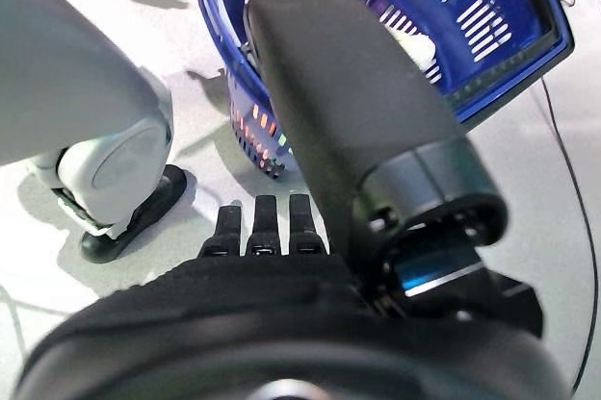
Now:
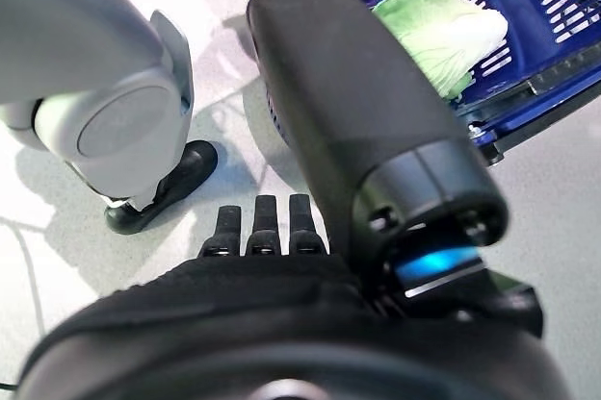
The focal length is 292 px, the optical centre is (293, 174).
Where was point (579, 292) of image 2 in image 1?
[524, 273]
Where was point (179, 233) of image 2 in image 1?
[154, 256]
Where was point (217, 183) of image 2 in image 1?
[187, 204]
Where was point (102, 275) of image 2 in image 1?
[80, 305]
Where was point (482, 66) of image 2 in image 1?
hidden
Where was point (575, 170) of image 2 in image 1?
[511, 165]
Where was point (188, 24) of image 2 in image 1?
[150, 56]
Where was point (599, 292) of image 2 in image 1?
[542, 271]
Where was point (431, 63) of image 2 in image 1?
hidden
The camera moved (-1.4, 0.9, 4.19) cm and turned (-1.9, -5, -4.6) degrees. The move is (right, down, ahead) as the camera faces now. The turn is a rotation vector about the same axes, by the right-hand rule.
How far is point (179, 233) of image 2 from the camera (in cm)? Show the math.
Match in image 1: (154, 256)
Lens distortion: small
Without the rotation = (154, 256) rotated by (1.9, 5, 4.6) degrees = (180, 233)
Parallax in x = 180 - 179 = 1 px, too small to triangulate
Estimated depth: about 48.2 cm
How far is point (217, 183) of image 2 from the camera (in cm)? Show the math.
Match in image 1: (187, 204)
Lens distortion: small
Without the rotation = (187, 204) rotated by (1.9, 5, 4.6) degrees = (214, 186)
Parallax in x = 214 - 217 = -3 px, too small to triangulate
Estimated depth: about 50.9 cm
